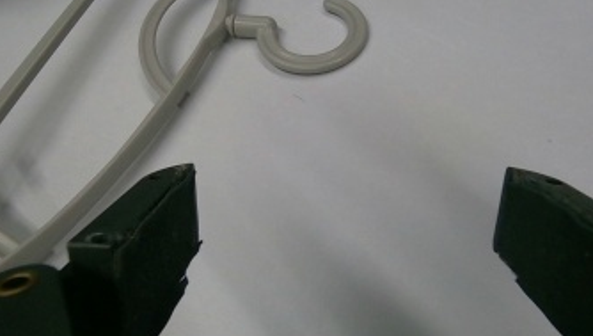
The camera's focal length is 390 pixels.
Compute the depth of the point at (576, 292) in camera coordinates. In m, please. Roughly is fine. Somewhere near 0.07 meters.
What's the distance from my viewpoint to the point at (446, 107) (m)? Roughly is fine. Depth: 0.19 meters.
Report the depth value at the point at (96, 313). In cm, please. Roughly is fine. Maybe 7 centimeters.
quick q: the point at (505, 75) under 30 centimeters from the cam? Yes.
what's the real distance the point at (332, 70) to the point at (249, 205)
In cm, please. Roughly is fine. The distance is about 9 centimeters.
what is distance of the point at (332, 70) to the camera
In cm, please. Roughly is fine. I'd say 21 centimeters.
